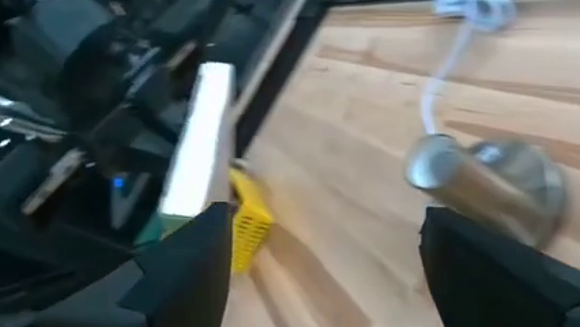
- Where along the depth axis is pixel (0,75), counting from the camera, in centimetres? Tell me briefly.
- The estimated depth of pixel (0,75) from the camera is 27.9 cm.
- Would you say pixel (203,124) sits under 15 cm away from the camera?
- No.
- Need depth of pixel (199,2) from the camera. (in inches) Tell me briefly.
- The distance between the lens and pixel (199,2) is 42.1 in.
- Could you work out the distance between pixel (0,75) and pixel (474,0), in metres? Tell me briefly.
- From pixel (0,75) to pixel (474,0) it is 0.389 m.
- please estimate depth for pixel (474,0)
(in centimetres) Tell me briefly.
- The distance from the camera to pixel (474,0) is 40.2 cm.
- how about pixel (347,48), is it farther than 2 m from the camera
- No.
